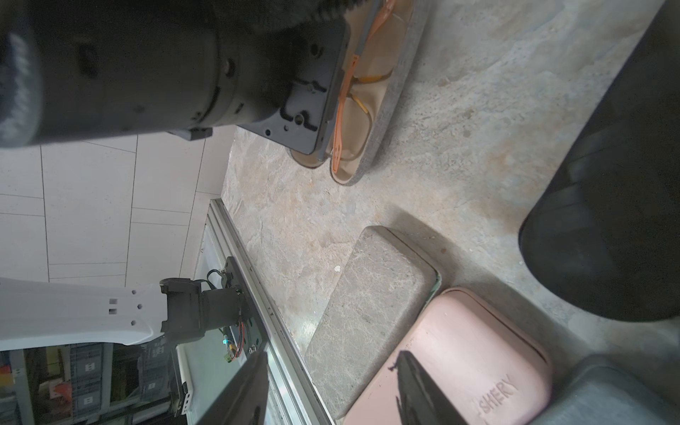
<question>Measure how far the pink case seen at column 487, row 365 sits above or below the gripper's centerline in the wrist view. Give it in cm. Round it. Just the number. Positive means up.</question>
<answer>-3</answer>
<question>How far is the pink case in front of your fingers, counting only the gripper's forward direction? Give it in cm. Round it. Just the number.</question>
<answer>2</answer>
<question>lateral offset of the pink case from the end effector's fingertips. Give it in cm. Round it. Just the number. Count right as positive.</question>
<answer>8</answer>
